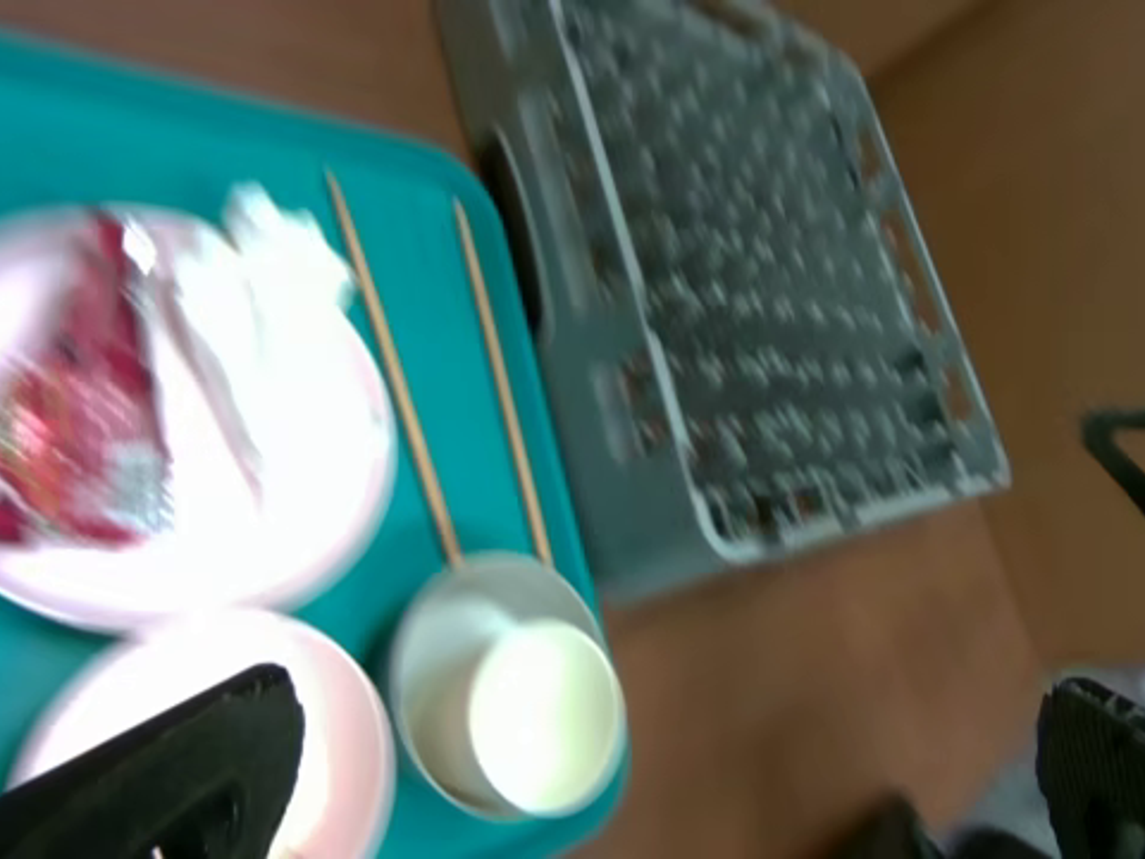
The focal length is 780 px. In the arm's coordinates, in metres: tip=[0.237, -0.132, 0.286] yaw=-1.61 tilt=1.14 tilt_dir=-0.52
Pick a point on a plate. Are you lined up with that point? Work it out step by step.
Plate: pixel (249, 549)
Going straight down, the gripper lands at: (91, 784)
Gap right in the picture ≈ 0.030 m
Gap up in the picture ≈ 0.096 m
Picture right, in the arm's axes = (cos(yaw), sin(yaw)) = (cos(-1.61), sin(-1.61)) = (-0.039, -0.999)
Picture up, in the arm's axes = (-sin(yaw), cos(yaw)) = (0.999, -0.039)
Move = gap right × picture right + gap up × picture up = 0.030 × (-0.039, -0.999) + 0.096 × (0.999, -0.039) = (0.095, -0.034) m
New position = tip + move = (0.237, -0.132) + (0.095, -0.034) = (0.332, -0.166) m
Distance to move = √(0.095² + (-0.034)²) = 0.101 m
Lined up (within 0.02 m)? 0.101 ≥ 0.02, so no
